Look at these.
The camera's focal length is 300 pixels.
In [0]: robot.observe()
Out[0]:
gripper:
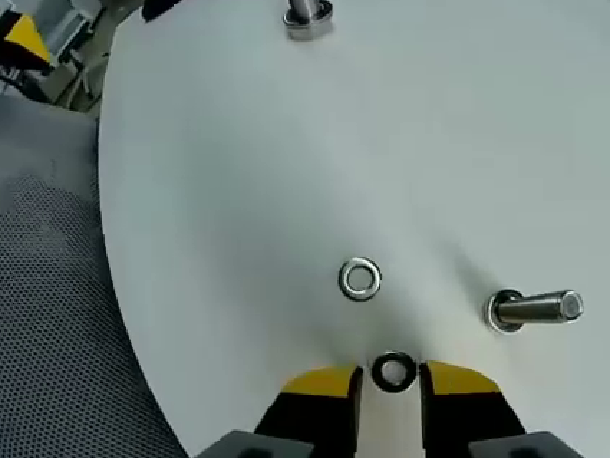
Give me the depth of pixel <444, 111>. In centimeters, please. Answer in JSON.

{"value_cm": 14.5}

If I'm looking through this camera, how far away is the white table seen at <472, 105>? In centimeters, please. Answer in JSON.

{"value_cm": 14.1}

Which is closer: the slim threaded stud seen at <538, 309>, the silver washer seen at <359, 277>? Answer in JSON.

{"value": "slim threaded stud"}

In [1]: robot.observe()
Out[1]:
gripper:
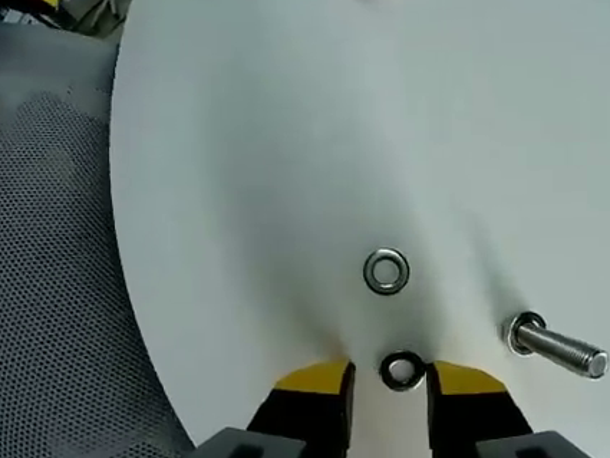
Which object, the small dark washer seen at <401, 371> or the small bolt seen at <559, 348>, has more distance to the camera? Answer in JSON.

{"value": "small dark washer"}

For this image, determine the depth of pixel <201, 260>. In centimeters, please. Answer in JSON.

{"value_cm": 14.9}

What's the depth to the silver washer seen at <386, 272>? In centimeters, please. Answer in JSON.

{"value_cm": 12.4}

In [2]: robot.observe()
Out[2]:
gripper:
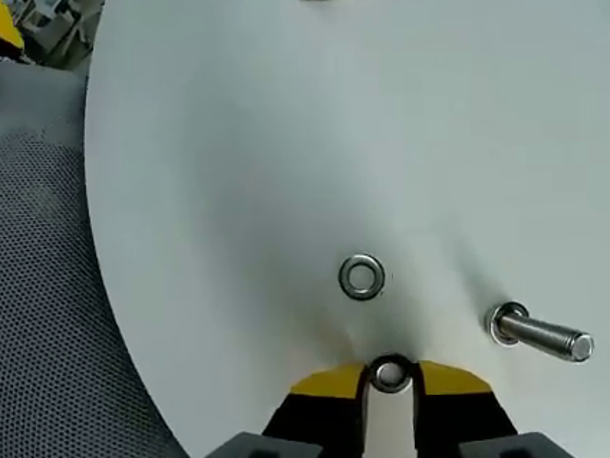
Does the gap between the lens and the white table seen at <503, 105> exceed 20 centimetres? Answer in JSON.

{"value": false}

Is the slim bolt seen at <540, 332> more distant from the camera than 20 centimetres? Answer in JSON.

{"value": false}

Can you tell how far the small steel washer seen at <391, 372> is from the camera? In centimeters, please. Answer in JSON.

{"value_cm": 11.9}

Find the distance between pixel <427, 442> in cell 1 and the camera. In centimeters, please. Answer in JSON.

{"value_cm": 10.8}

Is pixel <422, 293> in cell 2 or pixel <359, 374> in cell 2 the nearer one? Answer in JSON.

{"value": "pixel <359, 374> in cell 2"}

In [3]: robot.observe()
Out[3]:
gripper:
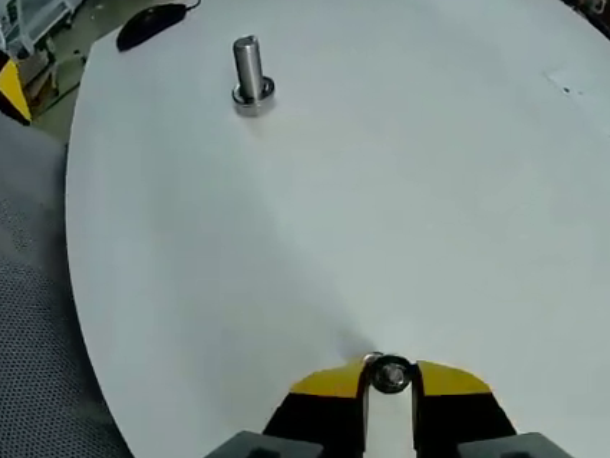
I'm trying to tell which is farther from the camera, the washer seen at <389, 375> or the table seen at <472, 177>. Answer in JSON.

{"value": "table"}

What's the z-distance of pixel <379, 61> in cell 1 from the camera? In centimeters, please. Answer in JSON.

{"value_cm": 13.9}

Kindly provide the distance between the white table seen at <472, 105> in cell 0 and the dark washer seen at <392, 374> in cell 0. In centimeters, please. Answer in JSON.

{"value_cm": 14.7}

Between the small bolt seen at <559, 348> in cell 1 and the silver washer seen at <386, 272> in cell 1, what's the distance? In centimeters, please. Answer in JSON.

{"value_cm": 7.6}

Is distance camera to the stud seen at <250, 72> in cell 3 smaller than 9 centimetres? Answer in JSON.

{"value": false}

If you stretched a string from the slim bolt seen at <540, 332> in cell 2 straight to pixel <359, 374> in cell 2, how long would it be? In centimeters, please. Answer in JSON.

{"value_cm": 6.3}

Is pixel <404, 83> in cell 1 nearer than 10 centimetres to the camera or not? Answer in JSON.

{"value": false}

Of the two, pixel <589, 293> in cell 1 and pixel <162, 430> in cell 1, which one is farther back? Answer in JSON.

{"value": "pixel <162, 430> in cell 1"}

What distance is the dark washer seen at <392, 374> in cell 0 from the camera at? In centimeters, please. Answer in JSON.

{"value_cm": 11.7}

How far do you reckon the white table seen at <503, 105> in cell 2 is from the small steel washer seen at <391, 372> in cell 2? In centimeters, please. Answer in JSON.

{"value_cm": 14.6}

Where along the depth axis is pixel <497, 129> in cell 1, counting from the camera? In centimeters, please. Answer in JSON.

{"value_cm": 11.8}

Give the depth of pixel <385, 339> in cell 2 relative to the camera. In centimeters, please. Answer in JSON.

{"value_cm": 12.3}

